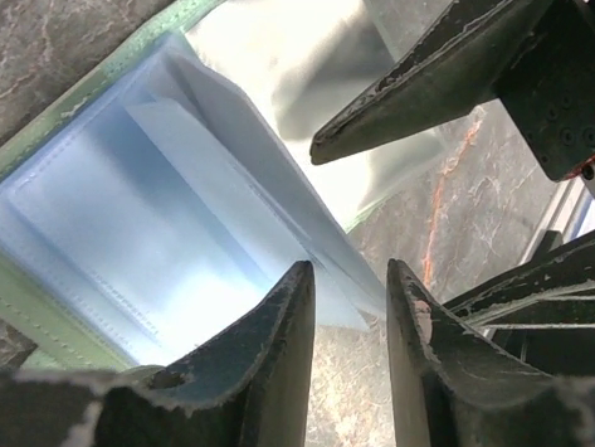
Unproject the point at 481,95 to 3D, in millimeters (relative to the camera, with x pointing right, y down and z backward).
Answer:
(63, -44, -179)

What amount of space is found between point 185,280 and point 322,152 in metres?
0.057

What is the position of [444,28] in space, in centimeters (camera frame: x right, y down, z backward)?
(4.2, -5.6, -15.0)

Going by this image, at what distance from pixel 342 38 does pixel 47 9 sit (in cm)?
11.6

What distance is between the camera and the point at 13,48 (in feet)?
0.434

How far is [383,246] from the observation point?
0.821 ft

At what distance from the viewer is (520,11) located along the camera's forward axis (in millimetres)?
142

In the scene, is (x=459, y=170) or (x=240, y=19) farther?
(x=459, y=170)

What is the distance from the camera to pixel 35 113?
5.41 inches

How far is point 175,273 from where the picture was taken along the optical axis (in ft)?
0.533

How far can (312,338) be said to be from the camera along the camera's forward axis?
0.139 m

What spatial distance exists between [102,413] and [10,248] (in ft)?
0.371

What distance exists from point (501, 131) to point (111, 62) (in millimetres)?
262

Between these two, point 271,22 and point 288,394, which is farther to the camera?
point 271,22

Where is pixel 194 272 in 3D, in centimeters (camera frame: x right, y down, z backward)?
(-3.0, 1.4, -16.7)

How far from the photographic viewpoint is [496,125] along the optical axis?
1.087 feet

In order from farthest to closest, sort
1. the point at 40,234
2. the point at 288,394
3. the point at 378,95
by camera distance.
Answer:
the point at 378,95, the point at 40,234, the point at 288,394

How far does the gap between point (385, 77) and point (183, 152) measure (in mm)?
62

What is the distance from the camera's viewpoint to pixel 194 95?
0.159 m

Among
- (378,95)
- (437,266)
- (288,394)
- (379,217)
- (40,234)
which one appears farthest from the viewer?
(437,266)

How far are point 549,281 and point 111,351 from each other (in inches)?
4.66

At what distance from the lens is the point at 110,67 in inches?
5.88

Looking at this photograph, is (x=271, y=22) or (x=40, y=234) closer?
(x=40, y=234)
